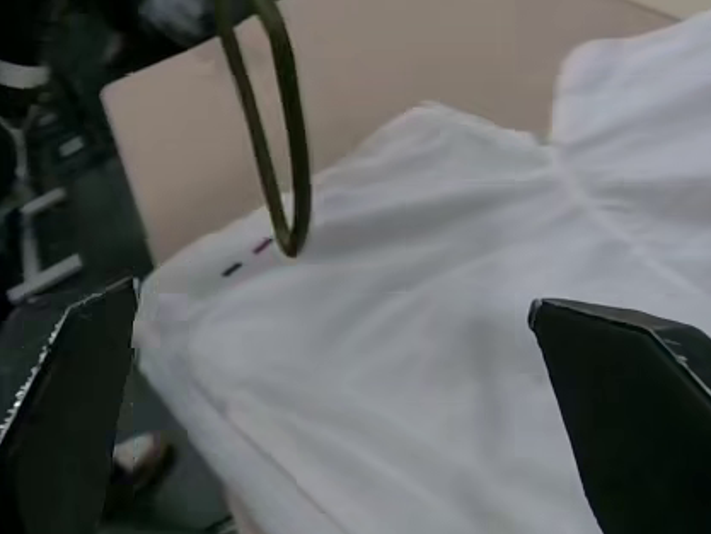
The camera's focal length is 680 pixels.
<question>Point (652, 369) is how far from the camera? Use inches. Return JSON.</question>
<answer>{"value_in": 3.0}</answer>
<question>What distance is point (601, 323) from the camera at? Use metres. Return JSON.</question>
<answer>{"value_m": 0.087}</answer>
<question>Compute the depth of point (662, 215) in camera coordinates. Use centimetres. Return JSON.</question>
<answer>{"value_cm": 33.2}</answer>
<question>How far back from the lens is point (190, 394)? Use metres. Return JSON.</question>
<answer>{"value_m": 0.337}</answer>
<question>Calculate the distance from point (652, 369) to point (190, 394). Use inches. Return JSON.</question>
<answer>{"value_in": 11.4}</answer>
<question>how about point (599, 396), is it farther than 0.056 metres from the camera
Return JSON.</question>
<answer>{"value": true}</answer>
